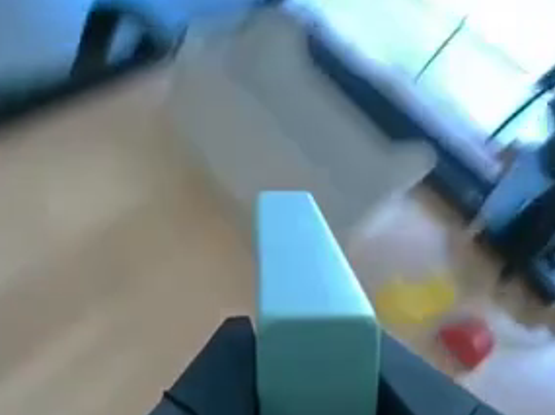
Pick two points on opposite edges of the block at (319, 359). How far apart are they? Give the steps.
True size ≈ 1.5 cm
Endpoints: (256, 359), (378, 359)
Apparent size = 378 - 256 = 122 px
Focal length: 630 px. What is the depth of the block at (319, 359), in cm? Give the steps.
Depth = focal length · true size / apparent size = 630 · 1.5 / 122 = 7.7 cm
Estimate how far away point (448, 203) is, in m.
0.667
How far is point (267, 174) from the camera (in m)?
0.493
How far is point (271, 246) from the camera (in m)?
0.107
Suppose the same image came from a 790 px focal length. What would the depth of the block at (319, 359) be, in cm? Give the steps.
Depth = focal length · true size / apparent size = 790 · 1.5 / 122 = 9.7 cm
